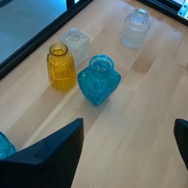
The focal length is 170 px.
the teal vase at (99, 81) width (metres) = 0.076
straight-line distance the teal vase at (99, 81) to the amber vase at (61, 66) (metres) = 0.088
